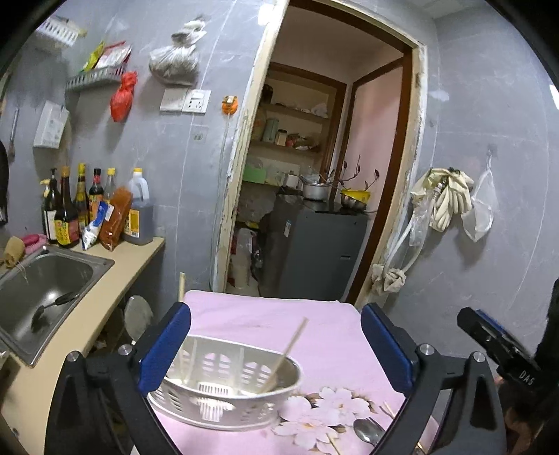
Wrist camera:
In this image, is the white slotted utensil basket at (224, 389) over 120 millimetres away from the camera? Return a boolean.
true
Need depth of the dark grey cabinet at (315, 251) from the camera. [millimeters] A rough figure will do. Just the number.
1258
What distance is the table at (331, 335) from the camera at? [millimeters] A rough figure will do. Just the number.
451
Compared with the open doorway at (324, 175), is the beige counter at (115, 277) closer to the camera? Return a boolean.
true
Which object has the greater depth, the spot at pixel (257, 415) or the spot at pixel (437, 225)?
spot at pixel (437, 225)
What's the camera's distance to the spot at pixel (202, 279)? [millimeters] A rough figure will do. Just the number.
819
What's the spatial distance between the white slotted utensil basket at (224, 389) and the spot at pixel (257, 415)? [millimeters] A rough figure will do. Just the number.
79
